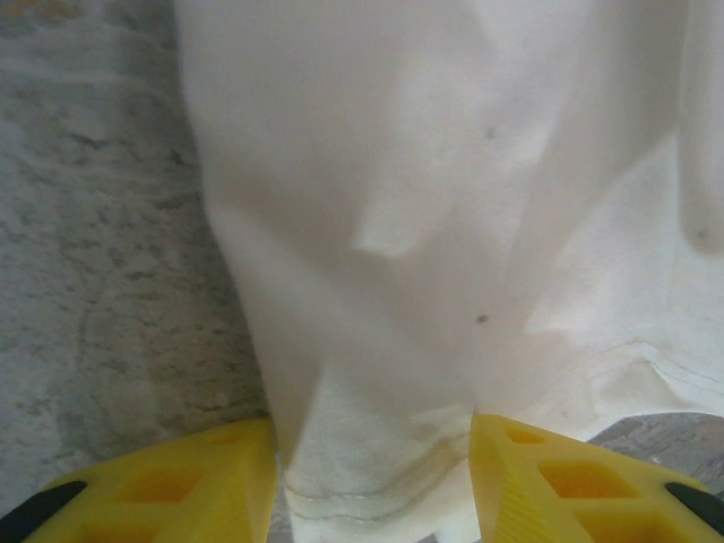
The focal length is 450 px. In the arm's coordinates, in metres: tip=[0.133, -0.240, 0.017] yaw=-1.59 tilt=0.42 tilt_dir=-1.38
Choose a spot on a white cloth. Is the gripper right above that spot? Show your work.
White cloth: at (466, 192)
Spot straight below the gripper: (373, 439)
Offset right in the image: about 0.020 m
Offset up in the image: about 0.049 m
Image right, in the arm's axes = (cos(yaw), sin(yaw)) = (cos(-1.59), sin(-1.59)) = (-0.019, -1.000)
Image up, in the arm's axes = (-sin(yaw), cos(yaw)) = (1.000, -0.019)
Move = offset right * image right + offset up * image up = 0.020 * (-0.019, -1.000) + 0.049 * (1.000, -0.019) = (0.049, -0.021) m
Target = tip + move = (0.133, -0.240) + (0.049, -0.021) = (0.182, -0.261) m
Distance to move = sqrt(0.049^2 + (-0.021)^2) = 0.053 m
Lined up (within 0.02 m)? 0.053 >= 0.02, so no
